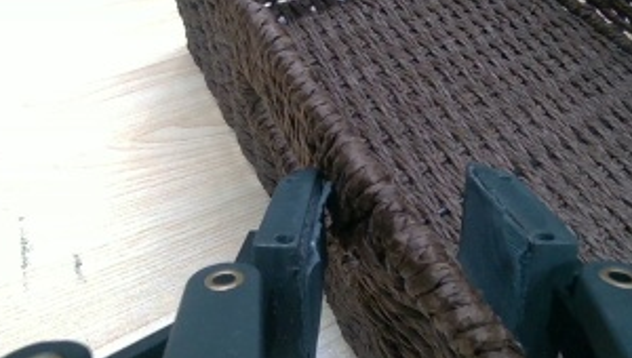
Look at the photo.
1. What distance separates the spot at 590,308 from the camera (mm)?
It's roughly 62mm from the lens.
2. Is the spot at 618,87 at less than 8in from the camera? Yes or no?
no
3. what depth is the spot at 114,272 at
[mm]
Roughly 207mm from the viewpoint.
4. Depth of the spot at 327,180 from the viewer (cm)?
Around 10.5cm.
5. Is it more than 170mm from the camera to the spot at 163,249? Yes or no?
yes
